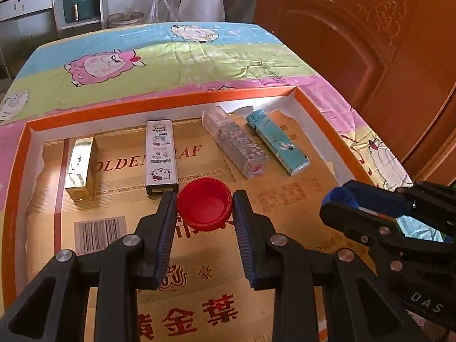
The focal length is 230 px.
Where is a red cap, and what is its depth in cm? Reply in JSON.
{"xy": [204, 202], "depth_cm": 12.3}
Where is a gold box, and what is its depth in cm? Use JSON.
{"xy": [79, 182], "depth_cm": 14.8}
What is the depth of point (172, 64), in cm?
32.0
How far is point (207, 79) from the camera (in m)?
0.297
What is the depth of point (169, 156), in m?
0.183
